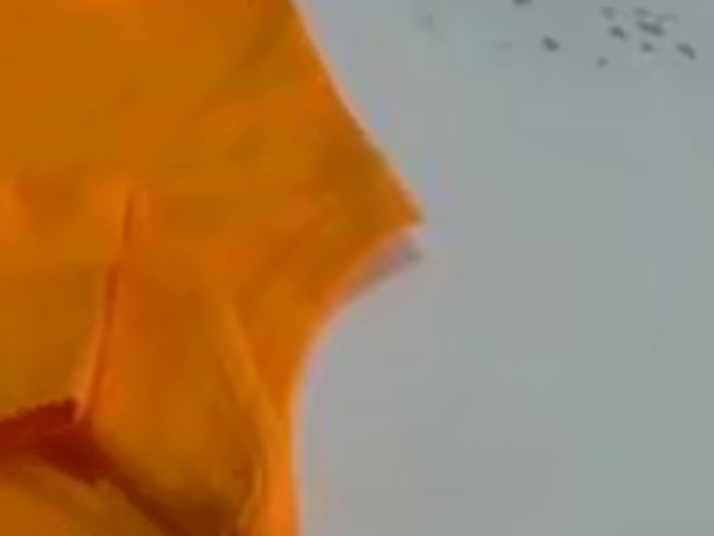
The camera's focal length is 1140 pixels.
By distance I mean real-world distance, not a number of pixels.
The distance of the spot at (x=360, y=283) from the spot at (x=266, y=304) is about thirty-five millimetres.
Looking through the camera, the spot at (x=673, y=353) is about three hundred twenty-nine millimetres away.
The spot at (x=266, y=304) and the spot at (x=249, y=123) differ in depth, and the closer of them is the spot at (x=266, y=304).
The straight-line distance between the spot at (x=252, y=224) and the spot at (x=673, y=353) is one hundred twenty-two millimetres.
